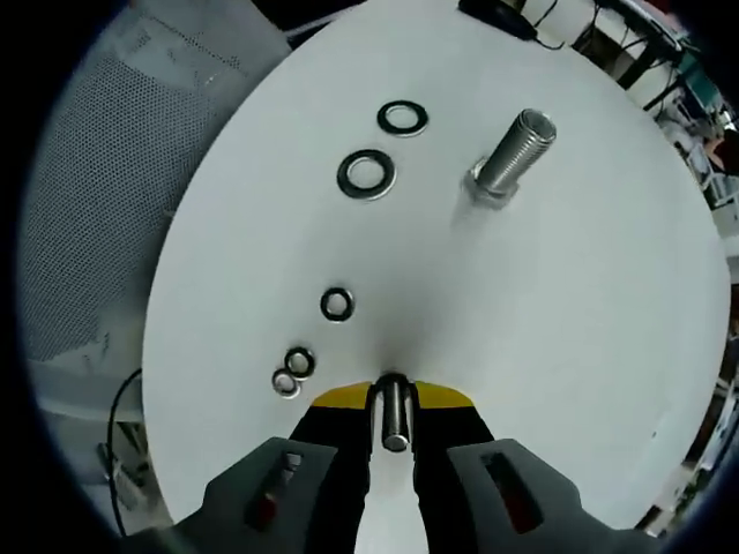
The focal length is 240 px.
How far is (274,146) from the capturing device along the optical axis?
0.146 metres

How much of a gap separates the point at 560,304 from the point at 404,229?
0.373ft

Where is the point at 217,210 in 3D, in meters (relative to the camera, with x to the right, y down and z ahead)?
(-0.122, -0.048, 0.143)

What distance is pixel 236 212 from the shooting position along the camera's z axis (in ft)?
0.466

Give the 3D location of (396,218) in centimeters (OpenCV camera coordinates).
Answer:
(0.7, -3.3, 13.8)

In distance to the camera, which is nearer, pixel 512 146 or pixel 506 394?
pixel 512 146

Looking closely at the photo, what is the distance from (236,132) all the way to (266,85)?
58 mm

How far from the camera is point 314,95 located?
0.149m

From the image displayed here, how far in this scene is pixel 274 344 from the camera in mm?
133

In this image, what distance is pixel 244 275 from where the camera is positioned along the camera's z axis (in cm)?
13.8

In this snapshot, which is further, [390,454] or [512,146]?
[390,454]

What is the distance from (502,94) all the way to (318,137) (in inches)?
6.18

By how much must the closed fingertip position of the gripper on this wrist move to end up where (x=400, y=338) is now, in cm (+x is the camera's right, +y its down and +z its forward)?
(-0.3, -2.1, 0.4)

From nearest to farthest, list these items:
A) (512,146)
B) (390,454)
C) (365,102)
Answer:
(512,146), (390,454), (365,102)

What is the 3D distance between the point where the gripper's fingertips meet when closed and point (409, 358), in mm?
10

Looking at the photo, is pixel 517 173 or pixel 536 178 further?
pixel 536 178

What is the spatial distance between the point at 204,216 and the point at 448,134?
0.609 ft

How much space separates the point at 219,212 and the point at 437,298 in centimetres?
15.9

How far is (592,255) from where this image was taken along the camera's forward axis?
0.431ft

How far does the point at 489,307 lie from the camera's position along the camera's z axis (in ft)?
0.431

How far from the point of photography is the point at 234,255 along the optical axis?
139mm

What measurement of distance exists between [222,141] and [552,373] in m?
0.309

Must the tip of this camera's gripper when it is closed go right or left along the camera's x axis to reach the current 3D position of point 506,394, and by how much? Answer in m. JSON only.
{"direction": "right", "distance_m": 0.064}

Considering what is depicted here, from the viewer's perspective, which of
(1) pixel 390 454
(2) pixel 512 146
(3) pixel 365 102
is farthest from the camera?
(3) pixel 365 102

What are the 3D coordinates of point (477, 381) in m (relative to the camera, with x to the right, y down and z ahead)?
(0.055, 0.062, 0.128)

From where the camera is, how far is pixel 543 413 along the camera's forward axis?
123mm

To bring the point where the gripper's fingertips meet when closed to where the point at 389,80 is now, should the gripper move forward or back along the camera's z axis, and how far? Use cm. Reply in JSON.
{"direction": "forward", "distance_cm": 2.1}
